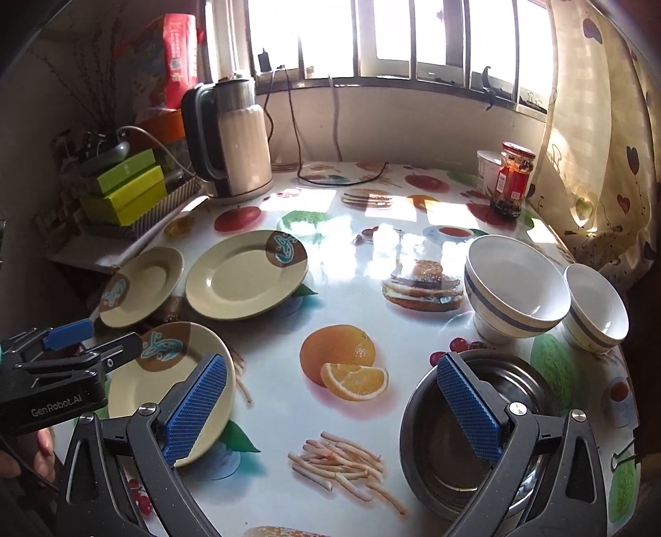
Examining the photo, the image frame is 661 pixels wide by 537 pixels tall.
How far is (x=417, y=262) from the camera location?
11.57 inches

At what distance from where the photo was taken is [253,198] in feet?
1.481

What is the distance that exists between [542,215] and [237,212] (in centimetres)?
67.0

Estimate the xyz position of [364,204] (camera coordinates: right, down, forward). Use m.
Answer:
(0.058, -0.127, 0.406)

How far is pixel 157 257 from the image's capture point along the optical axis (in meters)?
0.311

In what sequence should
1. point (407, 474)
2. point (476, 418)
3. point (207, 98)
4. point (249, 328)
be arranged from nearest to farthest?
1. point (476, 418)
2. point (407, 474)
3. point (249, 328)
4. point (207, 98)

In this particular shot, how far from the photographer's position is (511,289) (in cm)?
20.3

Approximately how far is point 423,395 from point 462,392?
0.071 metres

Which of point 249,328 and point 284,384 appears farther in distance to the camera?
point 249,328

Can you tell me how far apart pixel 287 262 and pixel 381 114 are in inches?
19.20

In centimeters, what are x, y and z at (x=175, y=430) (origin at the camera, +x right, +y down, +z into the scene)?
(-4.9, 4.8, 6.0)

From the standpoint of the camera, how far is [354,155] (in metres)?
0.610

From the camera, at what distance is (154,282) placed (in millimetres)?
282

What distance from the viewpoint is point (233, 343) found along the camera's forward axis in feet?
0.734

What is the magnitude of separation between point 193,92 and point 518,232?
1.857 ft

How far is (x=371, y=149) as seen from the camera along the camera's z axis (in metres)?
0.589

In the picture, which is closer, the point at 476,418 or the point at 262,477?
the point at 476,418

